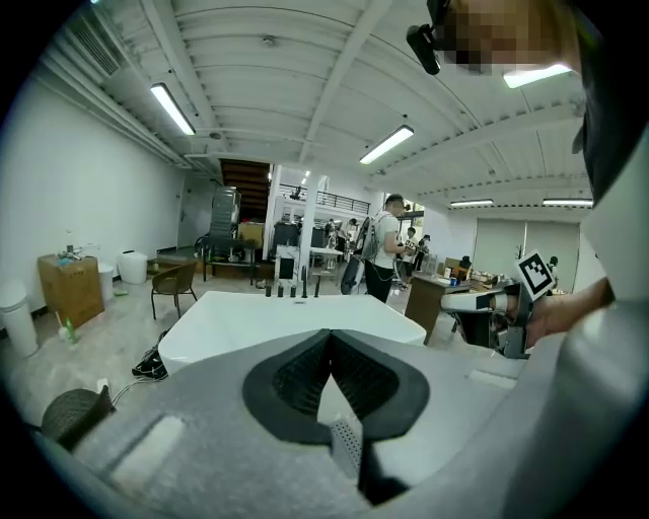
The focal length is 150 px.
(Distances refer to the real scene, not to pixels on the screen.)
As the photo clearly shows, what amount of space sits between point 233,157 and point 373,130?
9.054 ft

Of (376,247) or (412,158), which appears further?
(412,158)

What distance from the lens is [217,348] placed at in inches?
22.13

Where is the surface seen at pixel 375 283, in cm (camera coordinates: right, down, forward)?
(53.0, 27.3, 156.9)

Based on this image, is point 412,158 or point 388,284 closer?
point 388,284

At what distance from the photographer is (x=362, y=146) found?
2.354 meters

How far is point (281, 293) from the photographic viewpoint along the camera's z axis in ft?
3.831

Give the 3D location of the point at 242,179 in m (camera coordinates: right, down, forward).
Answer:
(-2.108, -1.984, 3.374)

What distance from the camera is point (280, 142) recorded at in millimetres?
2442

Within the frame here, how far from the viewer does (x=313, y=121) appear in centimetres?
170.8

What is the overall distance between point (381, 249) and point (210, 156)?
12.406ft

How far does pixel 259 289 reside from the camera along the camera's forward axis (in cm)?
261.6

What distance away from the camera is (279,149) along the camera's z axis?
2.738 meters

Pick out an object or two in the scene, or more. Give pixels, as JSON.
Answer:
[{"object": "bathtub", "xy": [295, 315]}]

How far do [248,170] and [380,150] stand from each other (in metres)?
3.014

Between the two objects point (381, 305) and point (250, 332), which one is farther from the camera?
point (381, 305)

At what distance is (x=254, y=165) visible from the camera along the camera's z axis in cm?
315.0

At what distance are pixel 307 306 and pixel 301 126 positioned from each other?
8.499 feet
